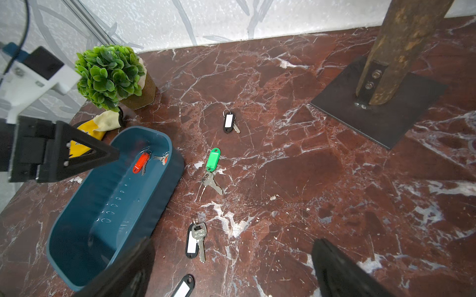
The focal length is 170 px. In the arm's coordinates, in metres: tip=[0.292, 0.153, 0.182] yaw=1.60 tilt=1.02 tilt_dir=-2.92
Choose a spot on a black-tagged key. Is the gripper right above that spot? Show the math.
Black-tagged key: at (192, 243)
Spot straight below the gripper: (270, 250)
Error right in the image ≈ -0.124 m
Error up in the image ≈ 0.009 m
Image right, in the arm's axes = (cos(yaw), sin(yaw)) = (cos(1.60), sin(1.60)) = (-0.029, 1.000)
Image up, in the arm's axes = (-sin(yaw), cos(yaw)) = (-1.000, -0.029)
Move = error right × image right + error up × image up = -0.124 × (-0.029, 1.000) + 0.009 × (-1.000, -0.029) = (-0.005, -0.124) m
Target = tip + move = (0.292, 0.153) + (-0.005, -0.124) = (0.287, 0.029) m
Distance to move = √((-0.005)² + (-0.124)²) = 0.124 m
Lined up (within 0.02 m)? 0.124 ≥ 0.02, so no
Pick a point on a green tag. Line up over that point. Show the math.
Green tag: at (212, 162)
Spot straight below the gripper: (270, 250)
Error right in the image ≈ -0.097 m
Error up in the image ≈ 0.141 m
Image right, in the arm's axes = (cos(yaw), sin(yaw)) = (cos(1.60), sin(1.60)) = (-0.029, 1.000)
Image up, in the arm's axes = (-sin(yaw), cos(yaw)) = (-1.000, -0.029)
Move = error right × image right + error up × image up = -0.097 × (-0.029, 1.000) + 0.141 × (-1.000, -0.029) = (-0.138, -0.101) m
Target = tip + move = (0.292, 0.153) + (-0.138, -0.101) = (0.154, 0.052) m
Distance to move = √((-0.138)² + (-0.101)²) = 0.171 m
Lined up to begin with (within 0.02 m)? 0.171 ≥ 0.02, so no
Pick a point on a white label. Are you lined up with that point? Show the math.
White label: at (228, 120)
Spot straight below the gripper: (270, 250)
Error right in the image ≈ -0.062 m
Error up in the image ≈ 0.229 m
Image right, in the arm's axes = (cos(yaw), sin(yaw)) = (cos(1.60), sin(1.60)) = (-0.029, 1.000)
Image up, in the arm's axes = (-sin(yaw), cos(yaw)) = (-1.000, -0.029)
Move = error right × image right + error up × image up = -0.062 × (-0.029, 1.000) + 0.229 × (-1.000, -0.029) = (-0.227, -0.069) m
Target = tip + move = (0.292, 0.153) + (-0.227, -0.069) = (0.065, 0.084) m
Distance to move = √((-0.227)² + (-0.069)²) = 0.237 m
Lined up (within 0.02 m)? 0.237 ≥ 0.02, so no
